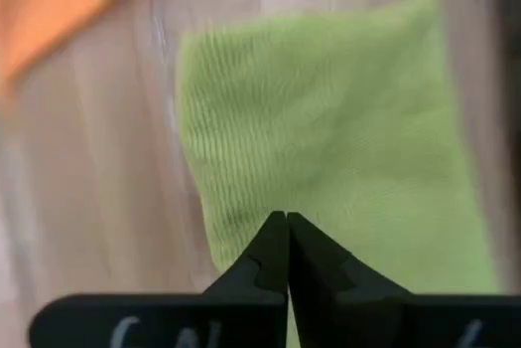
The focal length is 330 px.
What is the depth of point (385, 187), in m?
0.140
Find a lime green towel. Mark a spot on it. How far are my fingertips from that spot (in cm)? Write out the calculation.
Where the fingertips would meet: pixel (288, 234), depth ~ 10.9 cm
Lime green towel: pixel (338, 129), depth ~ 13.8 cm
Ahead = object depth - fingertip depth = 13.8 - 10.9 = 2.9 cm
Right of the fingertips ~ 2.4 cm
Down from the fingertips ~ -4.0 cm
Total distance = sqrt(ahead**2 + right**2 + down**2) = sqrt(2.9**2 + 2.4**2 + (-4.0)**2) = 5.5 cm
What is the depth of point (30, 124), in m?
0.162
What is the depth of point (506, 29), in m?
0.139
